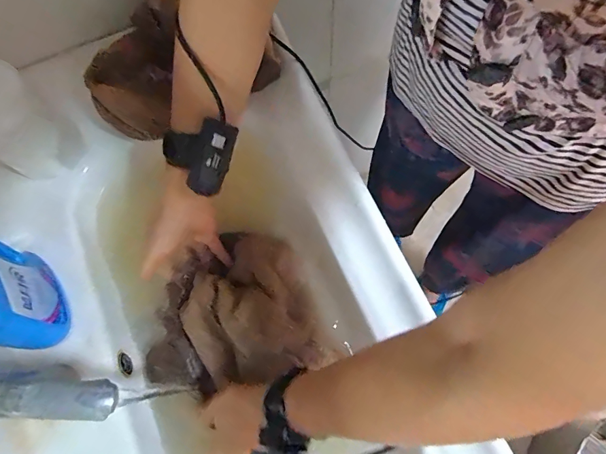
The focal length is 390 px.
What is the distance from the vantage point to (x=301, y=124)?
0.54 metres

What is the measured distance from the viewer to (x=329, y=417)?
286mm

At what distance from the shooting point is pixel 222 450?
389mm

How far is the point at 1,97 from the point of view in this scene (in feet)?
1.45

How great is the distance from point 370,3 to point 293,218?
39.0 cm

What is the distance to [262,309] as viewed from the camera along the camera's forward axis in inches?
17.04

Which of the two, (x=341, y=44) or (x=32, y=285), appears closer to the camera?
(x=32, y=285)

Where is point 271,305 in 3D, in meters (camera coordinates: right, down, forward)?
(-0.037, 0.089, 0.439)

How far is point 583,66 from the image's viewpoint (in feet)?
0.58

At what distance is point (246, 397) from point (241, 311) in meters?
0.09

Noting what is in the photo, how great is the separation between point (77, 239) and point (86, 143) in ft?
0.42

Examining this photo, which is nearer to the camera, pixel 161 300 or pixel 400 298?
pixel 400 298

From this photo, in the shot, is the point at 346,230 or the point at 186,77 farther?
the point at 346,230

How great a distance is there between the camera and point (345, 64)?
2.442ft

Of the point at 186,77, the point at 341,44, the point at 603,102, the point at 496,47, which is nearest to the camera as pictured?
the point at 603,102

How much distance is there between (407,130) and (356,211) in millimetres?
157

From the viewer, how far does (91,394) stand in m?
0.31

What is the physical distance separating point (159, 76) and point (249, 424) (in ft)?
1.34

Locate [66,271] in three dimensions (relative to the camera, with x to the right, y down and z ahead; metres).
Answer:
(-0.303, 0.057, 0.491)

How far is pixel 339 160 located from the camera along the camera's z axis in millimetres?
485

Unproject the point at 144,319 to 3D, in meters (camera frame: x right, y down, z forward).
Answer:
(-0.204, 0.119, 0.496)

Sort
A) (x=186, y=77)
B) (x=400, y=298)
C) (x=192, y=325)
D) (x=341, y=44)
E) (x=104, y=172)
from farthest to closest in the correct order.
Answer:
(x=341, y=44)
(x=104, y=172)
(x=192, y=325)
(x=400, y=298)
(x=186, y=77)

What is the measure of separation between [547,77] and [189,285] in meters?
0.45
